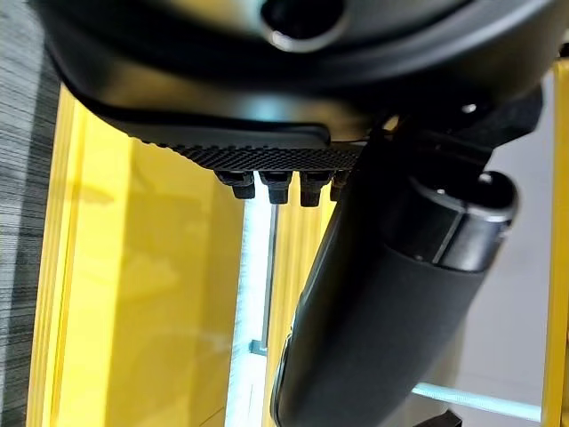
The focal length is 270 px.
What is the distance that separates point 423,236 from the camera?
0.050 m

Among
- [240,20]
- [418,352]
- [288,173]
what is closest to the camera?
[240,20]

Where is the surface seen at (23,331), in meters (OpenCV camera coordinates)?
(-0.528, 0.207, 0.507)

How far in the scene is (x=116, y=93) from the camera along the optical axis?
51mm

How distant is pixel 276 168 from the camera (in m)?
0.099

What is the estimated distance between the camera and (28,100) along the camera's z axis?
1.702 ft

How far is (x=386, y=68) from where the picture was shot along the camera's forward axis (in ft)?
0.140

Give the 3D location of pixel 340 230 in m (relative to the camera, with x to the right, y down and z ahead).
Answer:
(0.010, 0.002, 0.062)

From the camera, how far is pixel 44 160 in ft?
1.788

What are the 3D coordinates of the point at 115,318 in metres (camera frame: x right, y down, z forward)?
(-0.309, 0.161, 0.455)

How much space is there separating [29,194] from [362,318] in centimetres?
71.5

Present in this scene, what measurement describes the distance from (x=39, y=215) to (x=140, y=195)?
22.6 cm

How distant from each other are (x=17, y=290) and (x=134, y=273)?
0.239 m

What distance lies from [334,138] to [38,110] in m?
0.745

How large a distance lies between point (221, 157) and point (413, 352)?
0.259 feet

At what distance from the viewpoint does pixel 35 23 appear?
0.523 meters

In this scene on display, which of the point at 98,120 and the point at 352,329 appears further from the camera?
the point at 98,120

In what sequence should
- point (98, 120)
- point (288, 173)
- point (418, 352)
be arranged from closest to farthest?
point (418, 352), point (288, 173), point (98, 120)

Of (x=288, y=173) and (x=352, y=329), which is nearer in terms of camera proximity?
(x=352, y=329)

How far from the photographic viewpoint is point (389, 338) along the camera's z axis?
0.061m

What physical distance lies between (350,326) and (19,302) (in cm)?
70.9

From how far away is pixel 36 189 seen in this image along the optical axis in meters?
0.531

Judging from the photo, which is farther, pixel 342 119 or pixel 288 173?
pixel 288 173
